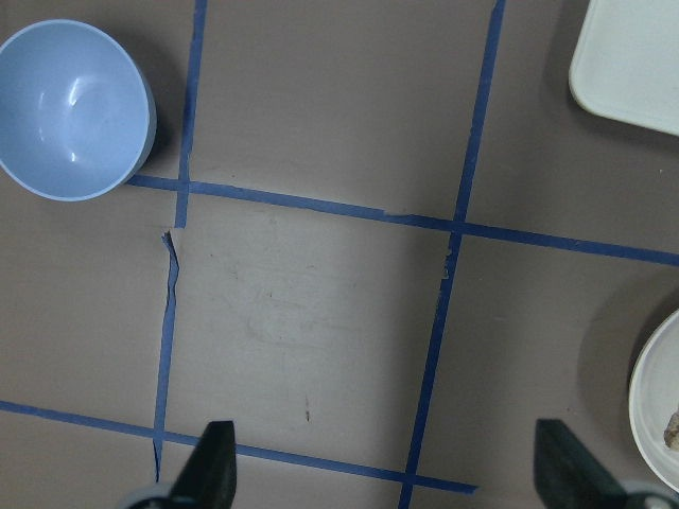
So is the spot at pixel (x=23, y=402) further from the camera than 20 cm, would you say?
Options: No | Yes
Yes
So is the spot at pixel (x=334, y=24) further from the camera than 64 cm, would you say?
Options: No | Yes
No
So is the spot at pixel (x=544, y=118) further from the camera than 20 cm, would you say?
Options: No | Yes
Yes
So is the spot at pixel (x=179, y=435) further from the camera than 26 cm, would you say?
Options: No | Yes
Yes
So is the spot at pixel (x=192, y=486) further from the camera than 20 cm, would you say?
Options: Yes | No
No
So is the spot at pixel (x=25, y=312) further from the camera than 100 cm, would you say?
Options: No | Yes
No
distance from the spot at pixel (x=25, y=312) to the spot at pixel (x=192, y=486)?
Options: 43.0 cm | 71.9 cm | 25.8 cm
43.0 cm
